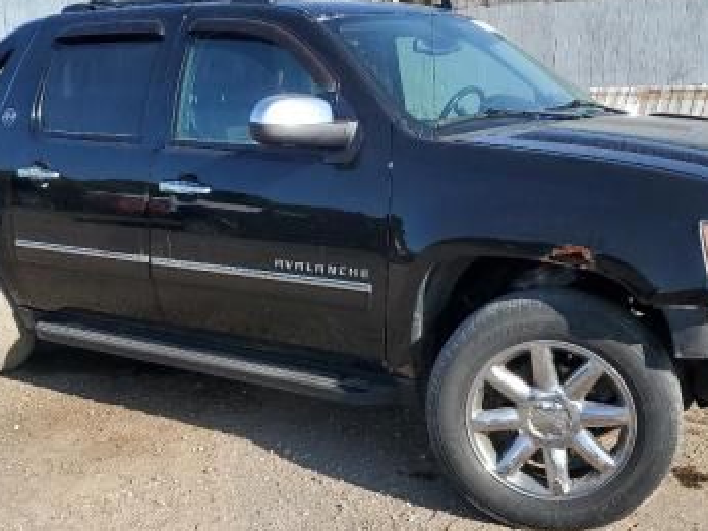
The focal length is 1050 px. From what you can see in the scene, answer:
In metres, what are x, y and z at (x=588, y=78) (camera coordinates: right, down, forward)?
(3.83, -3.05, 17.27)

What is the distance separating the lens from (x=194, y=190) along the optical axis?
4.33 meters

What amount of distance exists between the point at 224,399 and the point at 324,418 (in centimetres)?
59

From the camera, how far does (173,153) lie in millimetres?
4444

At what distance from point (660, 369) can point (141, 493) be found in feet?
6.61

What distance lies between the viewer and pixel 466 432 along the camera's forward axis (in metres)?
3.70

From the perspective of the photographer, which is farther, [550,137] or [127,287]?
[127,287]

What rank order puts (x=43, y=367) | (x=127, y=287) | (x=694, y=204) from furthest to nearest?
(x=43, y=367)
(x=127, y=287)
(x=694, y=204)

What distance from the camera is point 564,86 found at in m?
4.90

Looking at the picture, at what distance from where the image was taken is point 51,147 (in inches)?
194

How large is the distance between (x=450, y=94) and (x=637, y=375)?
1.45 metres

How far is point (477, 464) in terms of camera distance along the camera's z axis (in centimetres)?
369

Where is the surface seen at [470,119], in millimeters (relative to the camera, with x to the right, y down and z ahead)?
(460, -577, 4165)

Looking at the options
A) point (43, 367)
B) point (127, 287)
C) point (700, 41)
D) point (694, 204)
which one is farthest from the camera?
point (700, 41)

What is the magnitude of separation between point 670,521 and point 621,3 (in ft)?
46.5

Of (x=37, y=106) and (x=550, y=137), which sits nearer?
(x=550, y=137)

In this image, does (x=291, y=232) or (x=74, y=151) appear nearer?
(x=291, y=232)

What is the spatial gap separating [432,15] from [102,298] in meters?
2.00

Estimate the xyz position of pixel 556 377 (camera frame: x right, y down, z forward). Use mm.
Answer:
(689, 381, 3592)

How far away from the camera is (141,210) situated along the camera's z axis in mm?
4534

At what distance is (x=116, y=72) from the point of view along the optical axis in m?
4.82

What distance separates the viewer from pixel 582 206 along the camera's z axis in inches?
135

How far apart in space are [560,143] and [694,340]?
850mm
